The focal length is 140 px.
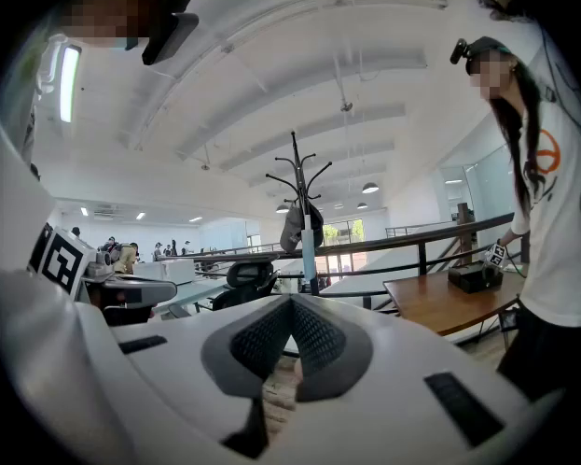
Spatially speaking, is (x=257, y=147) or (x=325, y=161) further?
(x=325, y=161)

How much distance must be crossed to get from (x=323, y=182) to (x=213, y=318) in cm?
557.1

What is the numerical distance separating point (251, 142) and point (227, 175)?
1734 millimetres

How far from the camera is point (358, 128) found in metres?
2.812

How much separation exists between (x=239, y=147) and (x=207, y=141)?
2.696 feet

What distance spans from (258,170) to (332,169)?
8.096 feet

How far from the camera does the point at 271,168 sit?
14.397ft

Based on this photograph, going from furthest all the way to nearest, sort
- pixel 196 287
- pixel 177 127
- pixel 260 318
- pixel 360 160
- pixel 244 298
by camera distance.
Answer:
pixel 360 160 → pixel 177 127 → pixel 196 287 → pixel 244 298 → pixel 260 318

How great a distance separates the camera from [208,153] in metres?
3.089

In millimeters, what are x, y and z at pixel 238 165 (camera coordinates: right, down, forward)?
(-1552, -1982, 3823)

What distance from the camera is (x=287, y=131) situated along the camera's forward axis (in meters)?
2.967

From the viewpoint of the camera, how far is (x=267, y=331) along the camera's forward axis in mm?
76

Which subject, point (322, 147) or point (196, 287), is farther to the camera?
point (322, 147)

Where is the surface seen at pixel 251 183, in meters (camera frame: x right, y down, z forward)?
(-1.466, -1.833, 5.017)

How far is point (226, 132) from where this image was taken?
2615mm

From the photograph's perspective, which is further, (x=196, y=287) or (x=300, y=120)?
(x=300, y=120)

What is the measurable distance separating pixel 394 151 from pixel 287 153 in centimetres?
329.4

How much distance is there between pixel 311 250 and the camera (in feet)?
2.366

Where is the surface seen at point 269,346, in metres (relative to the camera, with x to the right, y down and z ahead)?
(-0.013, 0.074, 0.077)

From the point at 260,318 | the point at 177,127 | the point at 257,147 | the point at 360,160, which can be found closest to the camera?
the point at 260,318

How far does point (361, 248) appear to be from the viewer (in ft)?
3.291

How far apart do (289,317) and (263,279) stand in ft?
2.212

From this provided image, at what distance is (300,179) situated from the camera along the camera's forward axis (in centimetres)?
80.0
